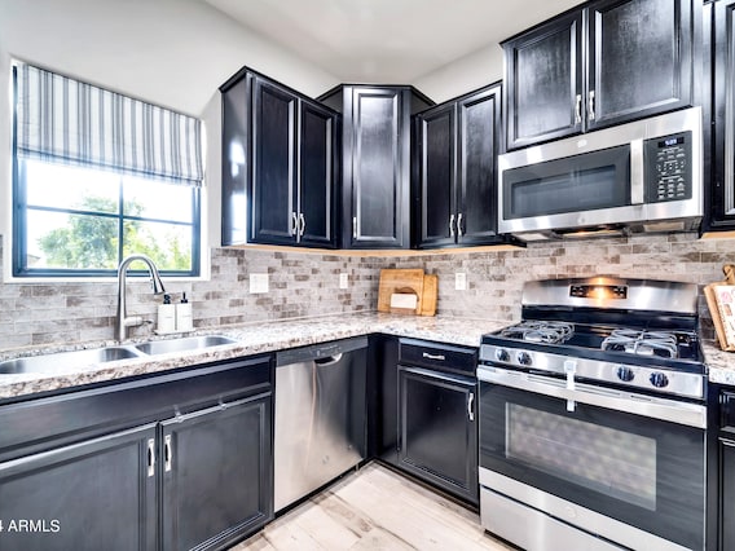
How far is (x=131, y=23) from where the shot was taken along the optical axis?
1.84 metres

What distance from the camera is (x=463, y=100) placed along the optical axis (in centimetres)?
216

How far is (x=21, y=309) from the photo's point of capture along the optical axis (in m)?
1.54

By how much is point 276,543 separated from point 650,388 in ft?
5.71

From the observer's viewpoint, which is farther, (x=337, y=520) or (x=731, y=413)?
(x=337, y=520)

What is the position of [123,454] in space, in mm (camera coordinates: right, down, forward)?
(-869, 641, 1285)

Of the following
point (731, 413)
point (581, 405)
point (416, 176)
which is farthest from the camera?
point (416, 176)

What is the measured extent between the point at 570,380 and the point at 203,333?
1828 millimetres

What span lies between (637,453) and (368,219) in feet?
6.04

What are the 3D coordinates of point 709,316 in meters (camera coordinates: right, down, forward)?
(1.68, 0.20, 1.63)

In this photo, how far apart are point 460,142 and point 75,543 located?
2532 mm

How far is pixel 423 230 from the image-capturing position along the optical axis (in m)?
2.39

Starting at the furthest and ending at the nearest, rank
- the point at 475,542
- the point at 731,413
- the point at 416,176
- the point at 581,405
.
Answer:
the point at 416,176, the point at 475,542, the point at 581,405, the point at 731,413

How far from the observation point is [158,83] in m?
1.93

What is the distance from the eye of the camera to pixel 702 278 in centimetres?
164

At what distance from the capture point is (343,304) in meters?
2.85

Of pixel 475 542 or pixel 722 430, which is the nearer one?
pixel 722 430

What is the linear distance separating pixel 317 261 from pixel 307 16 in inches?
61.7

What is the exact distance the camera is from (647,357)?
1.24m

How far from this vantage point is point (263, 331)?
6.58 feet

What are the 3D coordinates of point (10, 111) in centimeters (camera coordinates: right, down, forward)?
(-150, -69, 154)

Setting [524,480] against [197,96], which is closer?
[524,480]

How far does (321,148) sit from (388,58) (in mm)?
947
